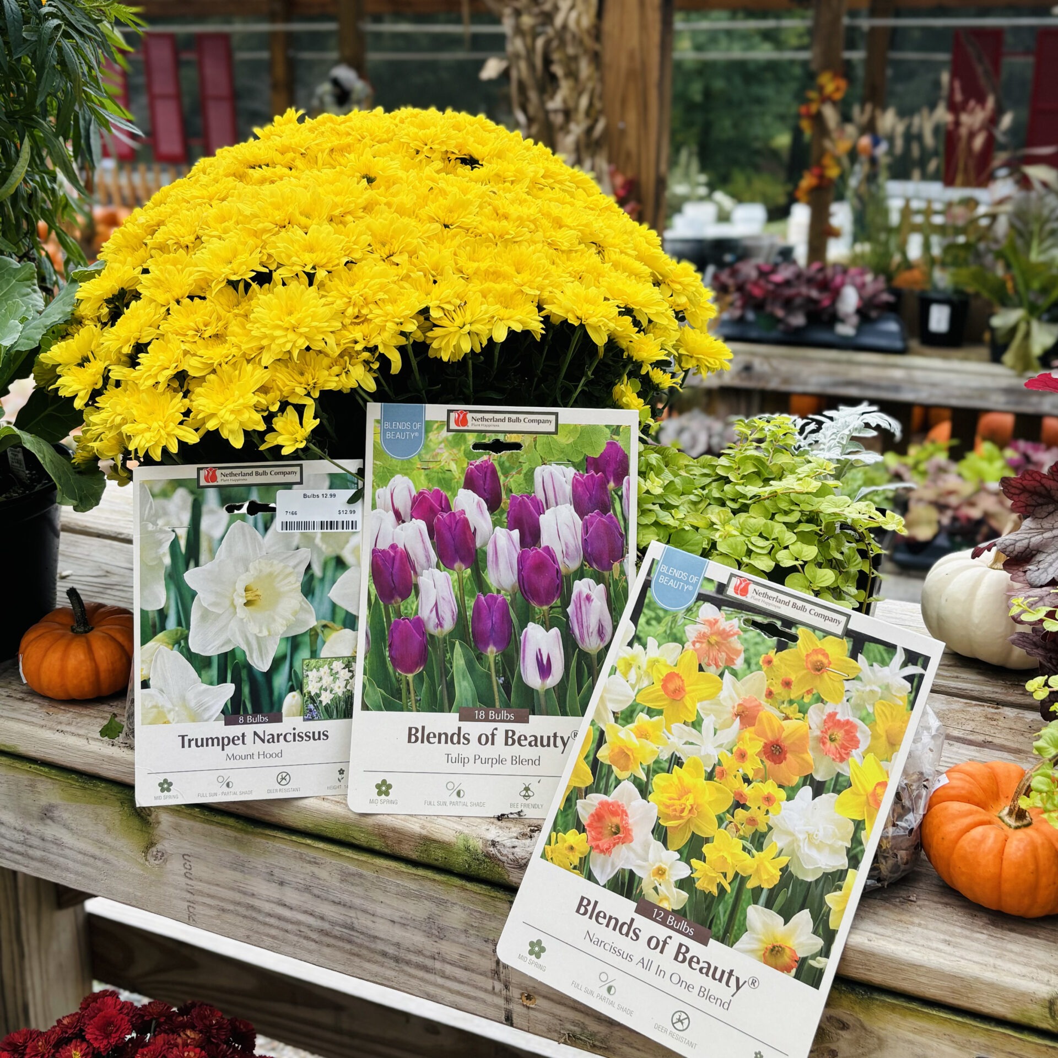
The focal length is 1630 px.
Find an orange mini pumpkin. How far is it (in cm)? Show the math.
Pixel: (79, 651)
Edges: (21, 670), (131, 632)
Apparent span = sqrt((131 - 21)^2 + (670 - 632)^2) = 116 px
Physical span: about 8.3 cm
Distance = focal length * physical span / apparent span = 1630 * 8.3 / 116 = 116.6 cm
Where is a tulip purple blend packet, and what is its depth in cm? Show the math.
Pixel: (486, 601)
Edges: (438, 814), (527, 410)
Apparent span = sqrt((527 - 438)^2 + (814 - 410)^2) = 414 px
Physical span: about 27.3 cm
Distance = focal length * physical span / apparent span = 1630 * 27.3 / 414 = 107.5 cm
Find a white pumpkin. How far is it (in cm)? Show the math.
Pixel: (973, 608)
Edges: (942, 559), (1009, 668)
Apparent span = sqrt((1009 - 942)^2 + (668 - 559)^2) = 128 px
Physical span: about 9.8 cm
Distance = focal length * physical span / apparent span = 1630 * 9.8 / 128 = 124.8 cm
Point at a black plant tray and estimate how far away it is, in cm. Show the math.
Pixel: (823, 333)
Edges: (719, 329), (906, 335)
Apparent span = sqrt((906 - 719)^2 + (335 - 329)^2) = 187 px
Physical span: about 34.0 cm
Distance = focal length * physical span / apparent span = 1630 * 34.0 / 187 = 296.4 cm
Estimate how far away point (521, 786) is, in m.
1.07
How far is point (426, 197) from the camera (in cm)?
107.4
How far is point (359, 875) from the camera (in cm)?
106.2
